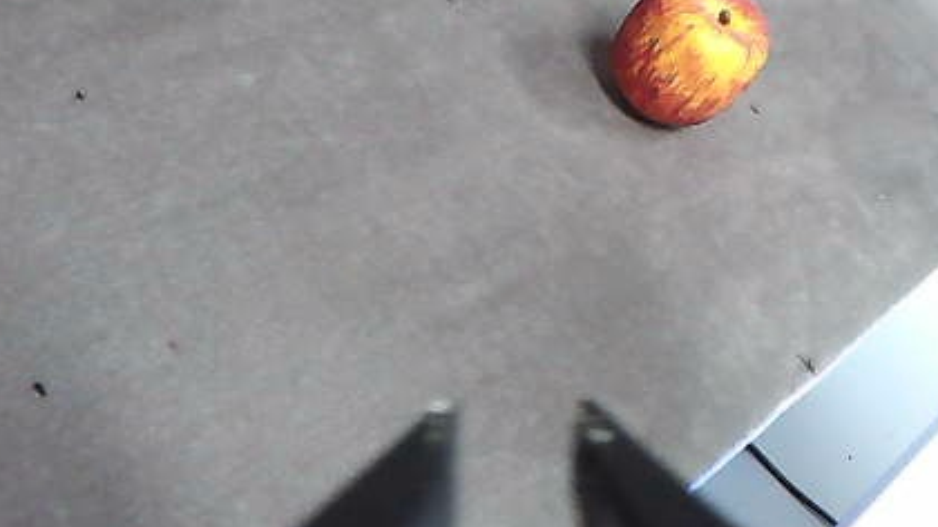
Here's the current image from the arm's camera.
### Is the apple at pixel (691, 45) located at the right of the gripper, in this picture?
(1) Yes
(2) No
(1) Yes

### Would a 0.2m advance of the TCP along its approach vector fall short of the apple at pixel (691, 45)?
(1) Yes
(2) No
(1) Yes

